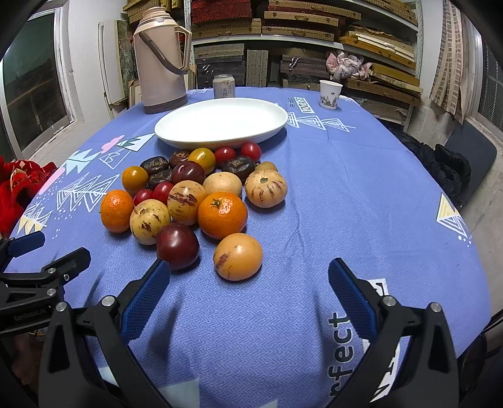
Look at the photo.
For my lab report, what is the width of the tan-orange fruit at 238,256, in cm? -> About 3.9 cm.
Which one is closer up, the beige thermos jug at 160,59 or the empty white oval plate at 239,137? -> The empty white oval plate.
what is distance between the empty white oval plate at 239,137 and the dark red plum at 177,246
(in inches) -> About 6.9 in.
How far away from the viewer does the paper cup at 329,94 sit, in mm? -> About 466 mm.
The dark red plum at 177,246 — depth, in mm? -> About 142 mm.
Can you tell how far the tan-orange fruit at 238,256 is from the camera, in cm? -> About 14.0 cm.
